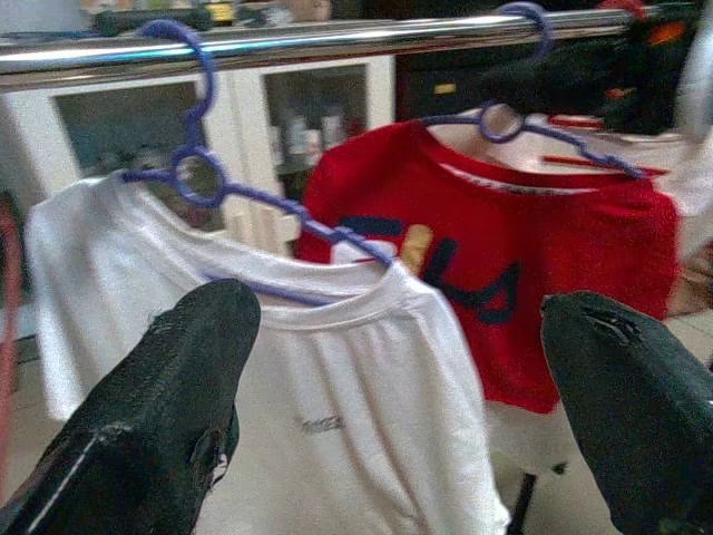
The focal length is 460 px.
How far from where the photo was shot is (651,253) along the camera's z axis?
0.432 meters

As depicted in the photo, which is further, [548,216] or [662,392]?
[548,216]

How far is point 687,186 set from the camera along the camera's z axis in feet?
1.493

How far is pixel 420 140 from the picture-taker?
0.423 metres

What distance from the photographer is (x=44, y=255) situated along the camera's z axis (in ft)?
1.170

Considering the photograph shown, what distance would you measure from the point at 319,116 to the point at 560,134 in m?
0.692

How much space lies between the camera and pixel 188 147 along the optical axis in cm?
27.4

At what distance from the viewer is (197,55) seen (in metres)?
0.243

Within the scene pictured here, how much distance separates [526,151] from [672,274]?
0.185 m

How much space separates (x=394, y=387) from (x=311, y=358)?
2.58 inches

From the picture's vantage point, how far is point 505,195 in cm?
43.7

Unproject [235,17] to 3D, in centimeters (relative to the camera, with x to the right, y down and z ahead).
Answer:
(-25.3, -50.4, 88.9)

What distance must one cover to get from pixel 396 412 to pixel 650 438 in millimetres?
282

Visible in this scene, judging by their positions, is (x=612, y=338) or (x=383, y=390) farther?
(x=383, y=390)

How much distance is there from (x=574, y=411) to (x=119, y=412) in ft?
0.264

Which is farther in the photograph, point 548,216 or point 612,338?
point 548,216

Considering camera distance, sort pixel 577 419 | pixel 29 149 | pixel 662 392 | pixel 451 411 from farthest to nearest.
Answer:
pixel 29 149
pixel 451 411
pixel 577 419
pixel 662 392

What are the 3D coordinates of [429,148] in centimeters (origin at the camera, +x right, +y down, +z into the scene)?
(6.4, -11.4, 42.5)

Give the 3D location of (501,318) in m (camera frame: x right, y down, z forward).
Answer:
(0.159, 0.056, 0.508)

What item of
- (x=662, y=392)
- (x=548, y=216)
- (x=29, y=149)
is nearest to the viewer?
(x=662, y=392)

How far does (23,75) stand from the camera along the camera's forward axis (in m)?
0.218

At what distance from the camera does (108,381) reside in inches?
2.55

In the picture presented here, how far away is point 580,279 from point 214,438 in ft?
1.520
